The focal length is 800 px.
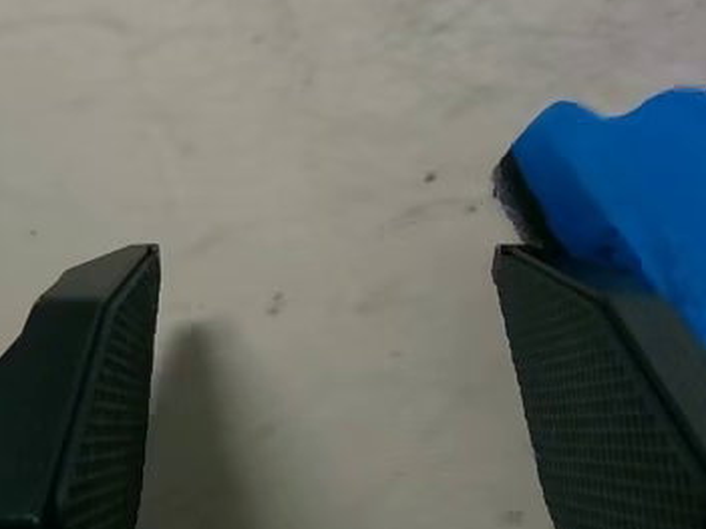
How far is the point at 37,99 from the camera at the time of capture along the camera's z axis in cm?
13.6

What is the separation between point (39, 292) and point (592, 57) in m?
0.108

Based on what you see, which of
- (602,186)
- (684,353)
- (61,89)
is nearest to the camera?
(684,353)

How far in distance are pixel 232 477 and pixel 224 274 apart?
31 millimetres

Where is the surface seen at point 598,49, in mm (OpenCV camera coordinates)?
(46, -41, 155)

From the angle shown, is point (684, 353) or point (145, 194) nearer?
point (684, 353)

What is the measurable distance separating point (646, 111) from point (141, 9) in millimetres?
95

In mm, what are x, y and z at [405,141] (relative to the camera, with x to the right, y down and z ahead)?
(9, -21, 139)

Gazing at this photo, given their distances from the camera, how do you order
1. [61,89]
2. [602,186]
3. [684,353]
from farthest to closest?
[61,89] > [602,186] > [684,353]

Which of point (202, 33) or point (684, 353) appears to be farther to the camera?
point (202, 33)

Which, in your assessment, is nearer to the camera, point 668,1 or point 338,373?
point 338,373

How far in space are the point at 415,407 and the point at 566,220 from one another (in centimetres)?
3.2

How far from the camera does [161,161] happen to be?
13.1 centimetres

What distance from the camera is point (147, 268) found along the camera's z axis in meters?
0.090

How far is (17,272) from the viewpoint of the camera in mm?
117

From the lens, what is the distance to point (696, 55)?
0.156m

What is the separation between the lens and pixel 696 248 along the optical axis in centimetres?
10.3

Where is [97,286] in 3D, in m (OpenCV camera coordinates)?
(-0.026, 0.002, 0.080)

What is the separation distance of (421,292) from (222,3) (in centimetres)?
7.4

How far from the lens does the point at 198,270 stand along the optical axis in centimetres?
12.1

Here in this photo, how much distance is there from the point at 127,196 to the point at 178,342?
28mm

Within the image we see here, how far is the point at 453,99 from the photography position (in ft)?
0.475

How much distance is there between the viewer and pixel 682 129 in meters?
0.111
